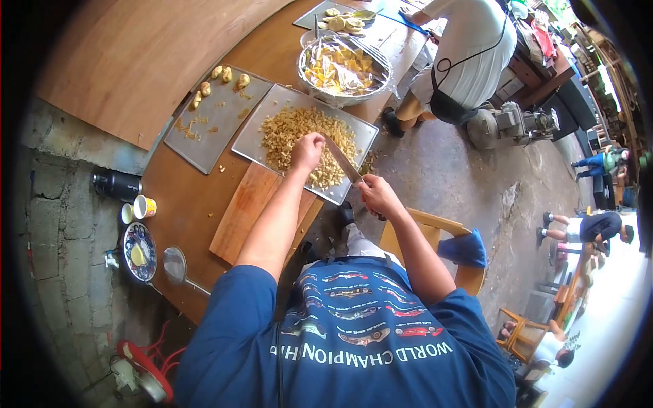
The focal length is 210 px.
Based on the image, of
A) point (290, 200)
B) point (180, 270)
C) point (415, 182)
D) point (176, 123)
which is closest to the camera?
point (290, 200)

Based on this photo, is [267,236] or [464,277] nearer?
[267,236]

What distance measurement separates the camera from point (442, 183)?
1.63 meters

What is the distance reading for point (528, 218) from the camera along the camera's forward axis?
1853mm

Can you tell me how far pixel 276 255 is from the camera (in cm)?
37.6

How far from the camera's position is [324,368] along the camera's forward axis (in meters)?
0.17

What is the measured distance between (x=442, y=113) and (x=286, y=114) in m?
0.66

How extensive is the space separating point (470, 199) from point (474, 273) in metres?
1.04

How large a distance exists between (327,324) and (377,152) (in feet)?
4.90

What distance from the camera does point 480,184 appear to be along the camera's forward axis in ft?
5.46

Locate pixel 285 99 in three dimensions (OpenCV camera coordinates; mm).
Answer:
(-198, -410, 729)

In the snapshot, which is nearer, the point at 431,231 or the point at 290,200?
the point at 290,200

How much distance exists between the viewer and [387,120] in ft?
5.18

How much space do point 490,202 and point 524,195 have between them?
860mm

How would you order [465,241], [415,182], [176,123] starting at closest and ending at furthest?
[176,123] → [465,241] → [415,182]

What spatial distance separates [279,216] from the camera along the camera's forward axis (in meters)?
0.41

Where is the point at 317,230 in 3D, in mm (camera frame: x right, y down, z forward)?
(-134, 186, 1526)

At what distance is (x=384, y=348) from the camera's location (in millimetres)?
208

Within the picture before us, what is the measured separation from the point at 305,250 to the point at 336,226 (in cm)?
29.1

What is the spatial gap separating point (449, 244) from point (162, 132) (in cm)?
154.4

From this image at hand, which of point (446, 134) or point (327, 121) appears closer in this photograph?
point (327, 121)

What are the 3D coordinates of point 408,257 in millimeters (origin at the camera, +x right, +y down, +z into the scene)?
(158, 114, 428)

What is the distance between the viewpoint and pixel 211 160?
0.69m
